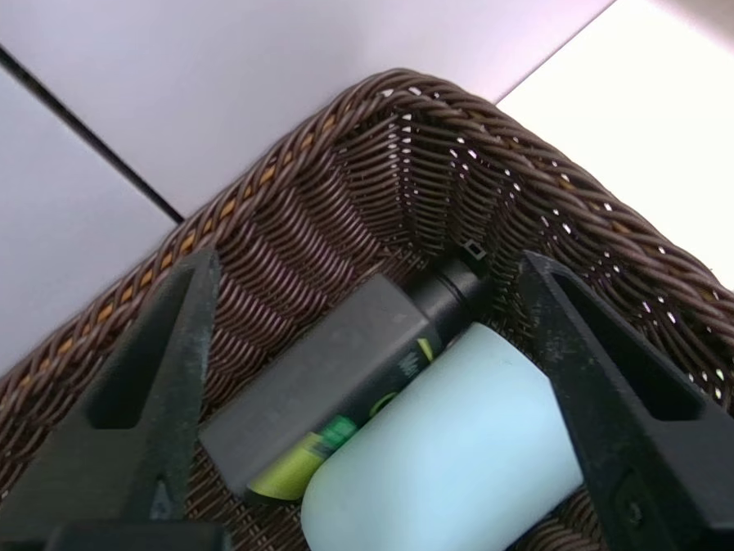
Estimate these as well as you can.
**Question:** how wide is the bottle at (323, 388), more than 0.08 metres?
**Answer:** No

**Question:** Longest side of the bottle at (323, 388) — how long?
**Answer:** 0.151 metres

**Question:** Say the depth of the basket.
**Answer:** 0.243 metres

